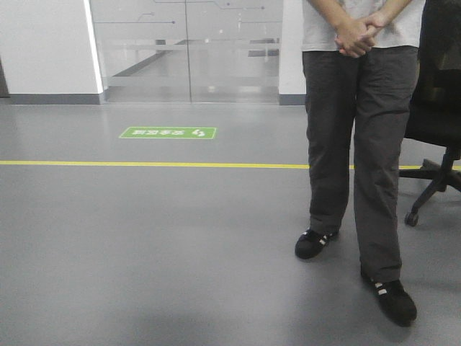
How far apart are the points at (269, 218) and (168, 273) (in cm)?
57.8
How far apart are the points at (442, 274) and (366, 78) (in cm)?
81.7
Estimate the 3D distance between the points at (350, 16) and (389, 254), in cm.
77.4
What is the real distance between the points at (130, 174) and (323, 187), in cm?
133.0
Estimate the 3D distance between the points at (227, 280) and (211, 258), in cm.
14.7
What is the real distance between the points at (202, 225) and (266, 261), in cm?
40.2
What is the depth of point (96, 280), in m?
1.388
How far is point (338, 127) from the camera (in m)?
1.306
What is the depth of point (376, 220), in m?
1.197
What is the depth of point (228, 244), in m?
1.558
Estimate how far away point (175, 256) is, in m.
1.498
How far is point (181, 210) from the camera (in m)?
1.842
